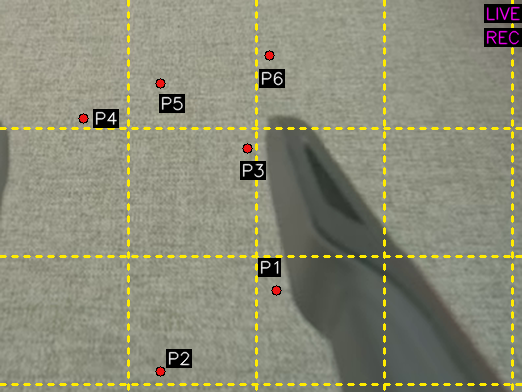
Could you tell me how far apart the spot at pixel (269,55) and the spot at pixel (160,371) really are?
Approximately 13.0 cm.
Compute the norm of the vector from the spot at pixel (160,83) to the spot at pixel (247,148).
Approximately 4.4 cm.
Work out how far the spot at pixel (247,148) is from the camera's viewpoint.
Approximately 22.0 cm.
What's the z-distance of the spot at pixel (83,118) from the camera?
Approximately 22.4 cm.
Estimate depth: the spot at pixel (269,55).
Approximately 25.2 cm.
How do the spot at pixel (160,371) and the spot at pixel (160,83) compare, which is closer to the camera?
The spot at pixel (160,371).
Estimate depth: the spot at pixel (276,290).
Approximately 18.9 cm.
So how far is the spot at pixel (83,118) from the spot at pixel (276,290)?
Approximately 9.0 cm.
